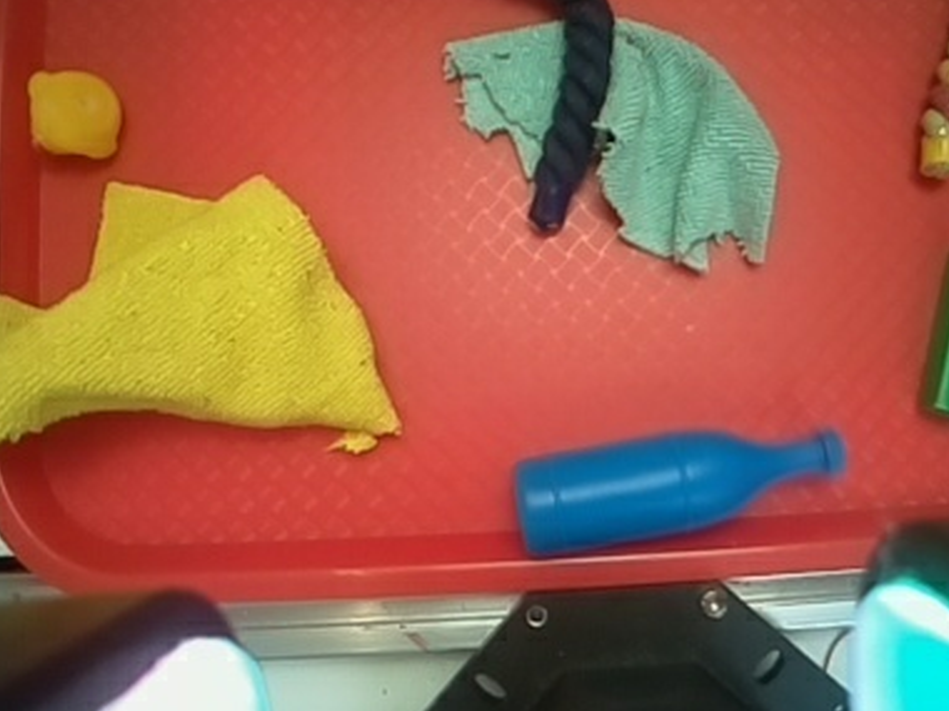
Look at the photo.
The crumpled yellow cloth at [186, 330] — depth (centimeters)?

28.7 cm from the camera.

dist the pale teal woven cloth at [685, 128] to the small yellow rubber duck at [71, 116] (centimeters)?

I'd say 23.4 cm.

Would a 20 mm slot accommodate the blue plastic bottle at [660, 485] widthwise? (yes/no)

No

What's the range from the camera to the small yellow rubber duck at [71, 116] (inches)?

The small yellow rubber duck at [71, 116] sits about 11.9 in away.

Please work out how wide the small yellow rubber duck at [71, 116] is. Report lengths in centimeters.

Approximately 3.4 cm.

